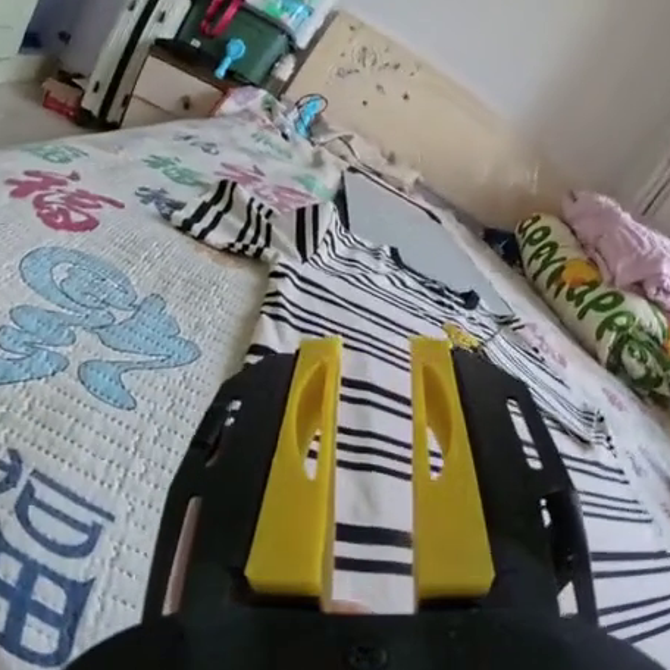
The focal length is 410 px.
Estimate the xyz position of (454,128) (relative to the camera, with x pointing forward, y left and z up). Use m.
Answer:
(2.358, -0.743, 1.325)

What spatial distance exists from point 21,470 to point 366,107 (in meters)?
2.604

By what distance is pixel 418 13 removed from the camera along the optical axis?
2.056 metres

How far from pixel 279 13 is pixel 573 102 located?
1977 mm

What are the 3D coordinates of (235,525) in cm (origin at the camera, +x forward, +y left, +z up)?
(7.1, 1.9, -3.5)

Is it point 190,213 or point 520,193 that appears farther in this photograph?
point 520,193

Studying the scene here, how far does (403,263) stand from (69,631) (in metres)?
0.840

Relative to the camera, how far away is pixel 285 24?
187.1 cm

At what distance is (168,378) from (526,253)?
2.304m

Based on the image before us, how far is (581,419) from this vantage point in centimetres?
68.9

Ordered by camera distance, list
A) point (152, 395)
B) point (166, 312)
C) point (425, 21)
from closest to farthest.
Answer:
point (152, 395), point (166, 312), point (425, 21)

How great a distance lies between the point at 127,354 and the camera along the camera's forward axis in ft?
1.056

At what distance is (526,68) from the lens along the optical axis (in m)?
2.154

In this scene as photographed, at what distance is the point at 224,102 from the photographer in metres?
1.704

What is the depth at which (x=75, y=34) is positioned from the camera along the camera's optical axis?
2076 millimetres

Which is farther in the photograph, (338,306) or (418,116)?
(418,116)

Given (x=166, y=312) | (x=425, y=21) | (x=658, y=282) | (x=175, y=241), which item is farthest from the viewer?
(x=425, y=21)

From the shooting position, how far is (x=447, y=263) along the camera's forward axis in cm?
113.4

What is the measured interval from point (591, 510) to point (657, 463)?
2.217ft

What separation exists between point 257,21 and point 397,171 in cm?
115.7

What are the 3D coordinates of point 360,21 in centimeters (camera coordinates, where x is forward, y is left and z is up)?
(208.7, -11.0, 191.8)

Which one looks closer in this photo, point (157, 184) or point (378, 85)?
point (157, 184)

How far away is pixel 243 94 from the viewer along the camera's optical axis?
69.64 inches
